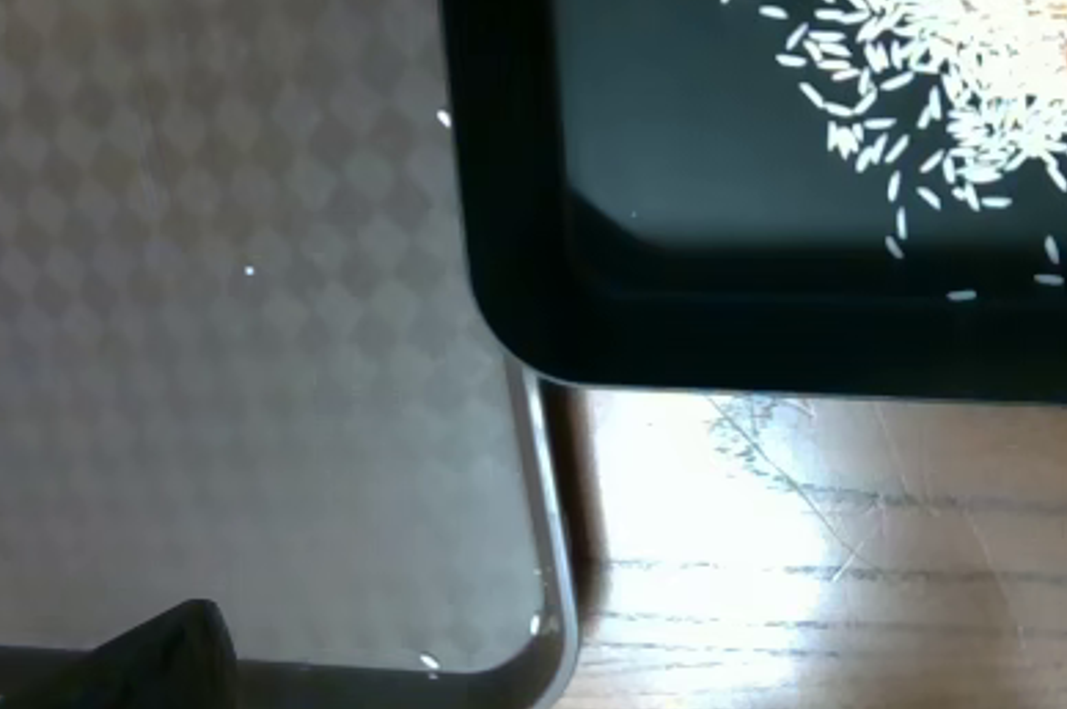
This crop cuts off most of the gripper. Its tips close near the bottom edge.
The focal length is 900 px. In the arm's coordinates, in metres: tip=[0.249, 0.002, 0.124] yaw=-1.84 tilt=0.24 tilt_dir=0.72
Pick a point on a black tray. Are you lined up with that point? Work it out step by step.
Black tray: at (680, 267)
Going straight down, the gripper lands at: (761, 355)
Gap right in the image ~ -0.023 m
Gap up in the image ~ 0.014 m
Image right, in the arm's axes = (cos(yaw), sin(yaw)) = (cos(-1.84), sin(-1.84)) = (-0.266, -0.964)
Image up, in the arm's axes = (-sin(yaw), cos(yaw)) = (0.964, -0.266)
Move = gap right * image right + gap up * image up = -0.023 * (-0.266, -0.964) + 0.014 * (0.964, -0.266) = (0.020, 0.018) m
New position = tip + move = (0.249, 0.002) + (0.020, 0.018) = (0.269, 0.020) m
Distance to move = sqrt(0.020**2 + 0.018**2) = 0.027 m
Lined up (within 0.02 m)? 0.027 >= 0.02, so no
